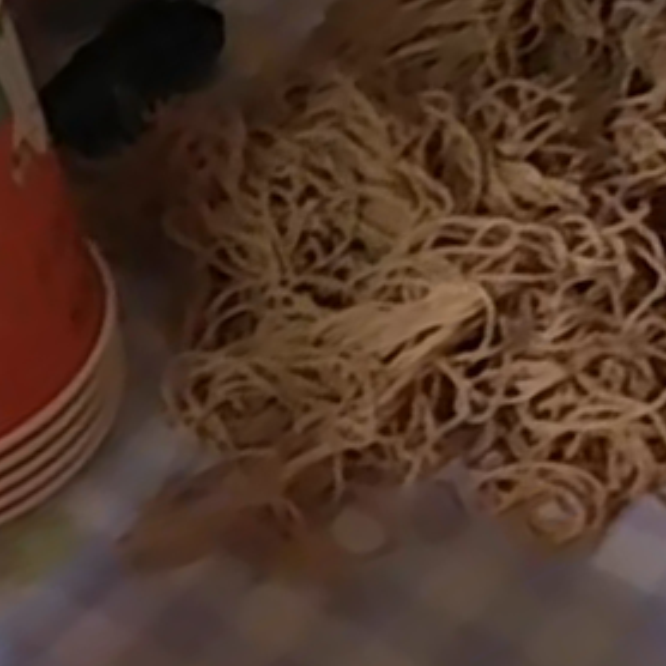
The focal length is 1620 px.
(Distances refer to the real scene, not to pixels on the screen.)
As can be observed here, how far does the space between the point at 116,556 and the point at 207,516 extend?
0.111 ft

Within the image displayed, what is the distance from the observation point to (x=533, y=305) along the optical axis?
1.882ft

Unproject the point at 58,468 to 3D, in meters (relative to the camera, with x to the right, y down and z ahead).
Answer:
(-0.100, 0.049, 0.590)

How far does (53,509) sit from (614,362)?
20.3cm

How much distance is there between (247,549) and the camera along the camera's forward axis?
54.6cm

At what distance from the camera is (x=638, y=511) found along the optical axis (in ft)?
1.829

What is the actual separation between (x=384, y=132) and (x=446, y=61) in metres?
0.066

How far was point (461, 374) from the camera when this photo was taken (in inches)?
22.07

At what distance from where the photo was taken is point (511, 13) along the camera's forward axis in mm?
673

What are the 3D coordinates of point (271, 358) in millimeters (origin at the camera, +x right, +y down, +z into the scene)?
(-22, 9, 594)

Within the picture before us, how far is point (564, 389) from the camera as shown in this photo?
22.19 inches

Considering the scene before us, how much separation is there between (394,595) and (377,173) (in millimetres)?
159

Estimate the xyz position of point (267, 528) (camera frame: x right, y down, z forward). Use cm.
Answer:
(-2.2, 6.5, 54.7)

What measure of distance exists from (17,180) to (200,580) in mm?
144

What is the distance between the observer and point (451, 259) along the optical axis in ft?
1.850

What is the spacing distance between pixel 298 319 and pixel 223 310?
0.036m

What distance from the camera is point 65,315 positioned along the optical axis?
1.829 feet

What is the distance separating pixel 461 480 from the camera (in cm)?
56.4
